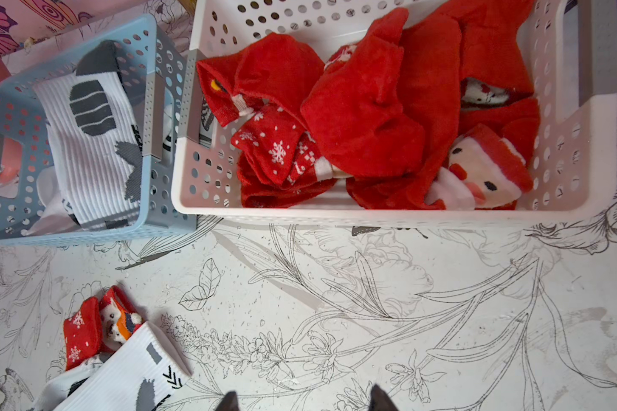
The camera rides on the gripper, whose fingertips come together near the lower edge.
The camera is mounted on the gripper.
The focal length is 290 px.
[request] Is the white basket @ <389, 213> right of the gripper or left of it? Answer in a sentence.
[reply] The lateral correction needed for the white basket @ <389, 213> is to the right.
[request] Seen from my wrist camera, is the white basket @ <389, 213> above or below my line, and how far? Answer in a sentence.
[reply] In the gripper's frame, the white basket @ <389, 213> sits relative to its pointing line, up or down, at 2.3 centimetres up.
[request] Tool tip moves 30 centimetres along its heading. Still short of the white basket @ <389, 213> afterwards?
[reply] no
